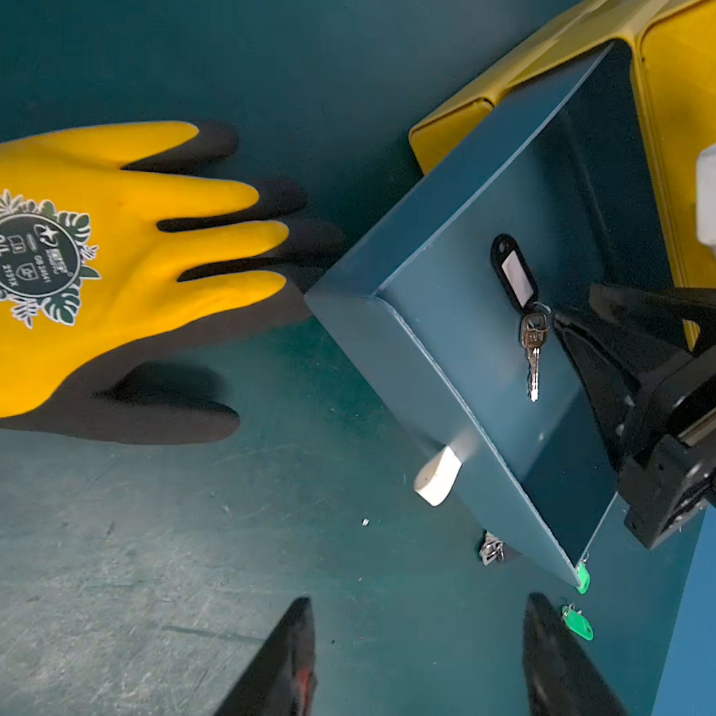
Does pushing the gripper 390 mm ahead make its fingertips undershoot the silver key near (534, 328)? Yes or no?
no
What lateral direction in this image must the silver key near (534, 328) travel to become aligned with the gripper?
left
